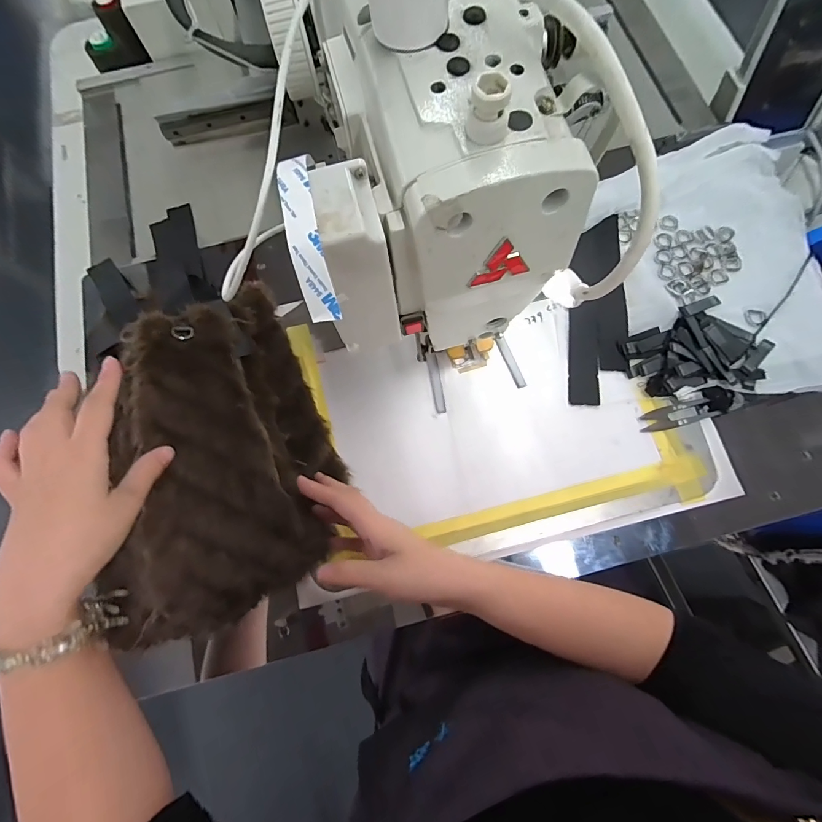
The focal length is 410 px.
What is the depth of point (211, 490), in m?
0.339
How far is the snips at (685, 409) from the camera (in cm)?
41.5
